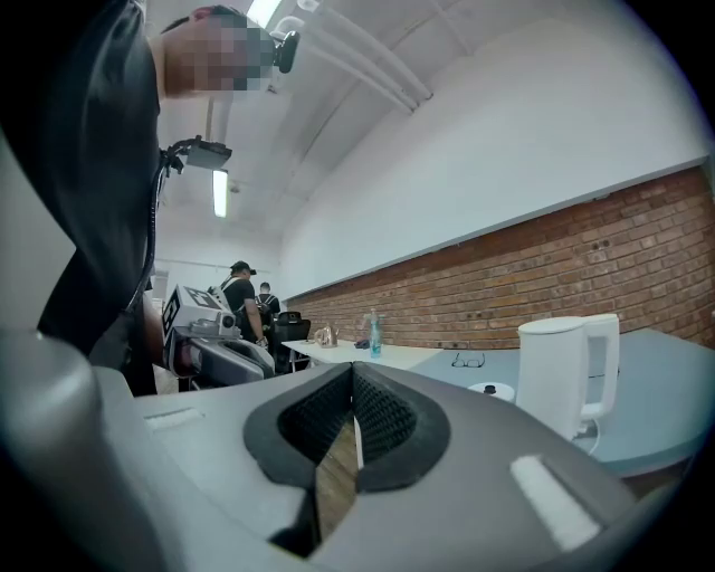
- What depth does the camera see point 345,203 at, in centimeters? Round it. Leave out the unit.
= 183
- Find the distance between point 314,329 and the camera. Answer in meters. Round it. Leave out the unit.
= 2.48
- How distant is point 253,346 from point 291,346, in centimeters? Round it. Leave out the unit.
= 154
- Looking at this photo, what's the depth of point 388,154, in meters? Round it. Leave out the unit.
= 1.35
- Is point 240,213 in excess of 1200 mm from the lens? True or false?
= true
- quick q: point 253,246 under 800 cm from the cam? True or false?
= true
